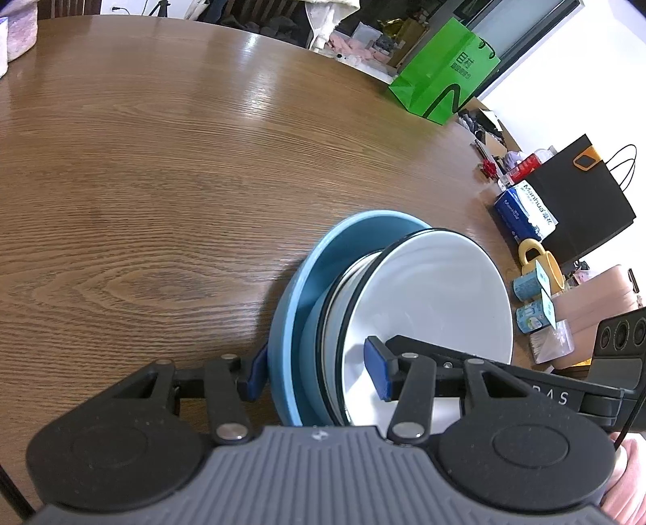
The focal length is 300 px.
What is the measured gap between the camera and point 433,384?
0.08 m

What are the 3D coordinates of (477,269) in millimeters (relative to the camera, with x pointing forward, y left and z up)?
(161, -91, 0)

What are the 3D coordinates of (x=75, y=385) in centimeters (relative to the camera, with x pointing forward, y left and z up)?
(13.8, 16.1, -7.5)

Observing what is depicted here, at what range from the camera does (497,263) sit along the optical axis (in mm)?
512

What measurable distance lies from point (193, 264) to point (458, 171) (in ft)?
2.03

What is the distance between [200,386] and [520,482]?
0.315 feet

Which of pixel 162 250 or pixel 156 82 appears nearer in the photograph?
pixel 162 250

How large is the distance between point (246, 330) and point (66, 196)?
0.639 ft

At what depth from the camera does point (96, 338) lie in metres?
0.16

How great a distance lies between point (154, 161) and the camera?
9.49 inches

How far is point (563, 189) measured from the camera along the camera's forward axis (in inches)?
22.44

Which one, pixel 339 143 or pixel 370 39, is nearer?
pixel 339 143

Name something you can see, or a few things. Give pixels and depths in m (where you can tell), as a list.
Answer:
- green bag (444, 69): 0.548 m
- blue bowl (311, 260)
- white bowl (436, 291): 0.173 m
- counter (162, 162): 0.245 m

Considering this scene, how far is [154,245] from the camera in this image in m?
0.21

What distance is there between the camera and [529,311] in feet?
1.45

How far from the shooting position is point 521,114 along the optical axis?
204.8 centimetres

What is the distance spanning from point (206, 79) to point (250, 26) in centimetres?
93.5
